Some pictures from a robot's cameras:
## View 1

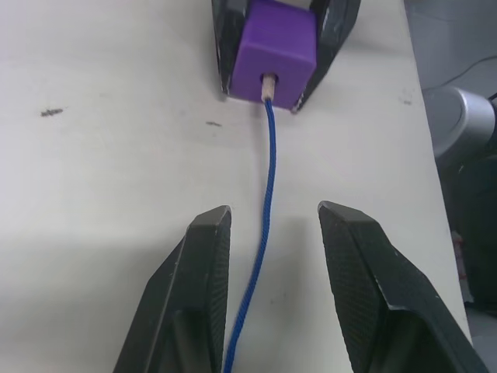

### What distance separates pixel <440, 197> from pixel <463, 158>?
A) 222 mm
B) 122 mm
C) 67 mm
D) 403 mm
A)

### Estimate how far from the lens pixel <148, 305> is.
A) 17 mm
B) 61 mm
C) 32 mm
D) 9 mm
B)

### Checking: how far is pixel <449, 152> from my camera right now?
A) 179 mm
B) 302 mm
B)

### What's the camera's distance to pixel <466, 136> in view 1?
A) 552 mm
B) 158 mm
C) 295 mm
C)

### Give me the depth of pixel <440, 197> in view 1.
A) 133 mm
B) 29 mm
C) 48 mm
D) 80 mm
A)

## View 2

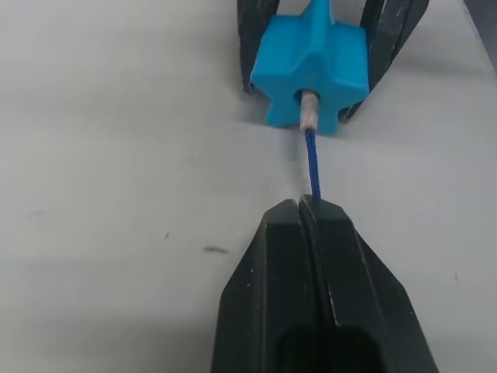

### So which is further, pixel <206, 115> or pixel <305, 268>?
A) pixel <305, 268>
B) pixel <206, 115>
B)

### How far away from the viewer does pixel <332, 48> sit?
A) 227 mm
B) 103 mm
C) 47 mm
B)

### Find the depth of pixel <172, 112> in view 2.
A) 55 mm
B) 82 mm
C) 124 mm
C)

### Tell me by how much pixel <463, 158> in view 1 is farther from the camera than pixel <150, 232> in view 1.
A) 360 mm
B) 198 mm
B)

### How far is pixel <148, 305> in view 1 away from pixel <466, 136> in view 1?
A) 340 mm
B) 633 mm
A)

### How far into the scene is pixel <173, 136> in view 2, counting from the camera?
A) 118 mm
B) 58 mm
A)

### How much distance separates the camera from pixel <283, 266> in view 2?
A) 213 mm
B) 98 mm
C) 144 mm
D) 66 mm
D)

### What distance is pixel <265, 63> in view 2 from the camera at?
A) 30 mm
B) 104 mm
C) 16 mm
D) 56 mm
B)

